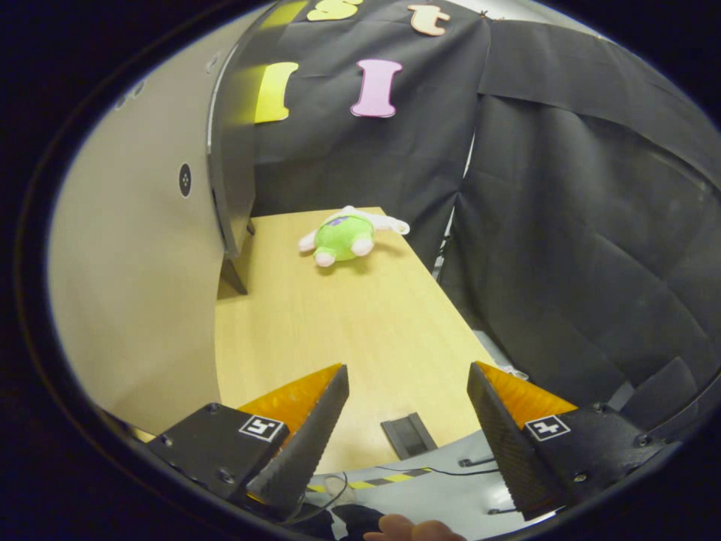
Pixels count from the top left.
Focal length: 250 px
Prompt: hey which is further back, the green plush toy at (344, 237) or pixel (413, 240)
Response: pixel (413, 240)

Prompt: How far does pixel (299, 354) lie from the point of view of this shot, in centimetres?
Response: 37.1 centimetres

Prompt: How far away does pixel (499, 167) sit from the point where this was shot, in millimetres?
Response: 711 millimetres

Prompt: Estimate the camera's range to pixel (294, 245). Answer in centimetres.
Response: 60.4 centimetres

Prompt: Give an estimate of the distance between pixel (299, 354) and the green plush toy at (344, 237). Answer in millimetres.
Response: 264 millimetres

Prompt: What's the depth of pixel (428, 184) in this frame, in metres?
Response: 0.894 metres

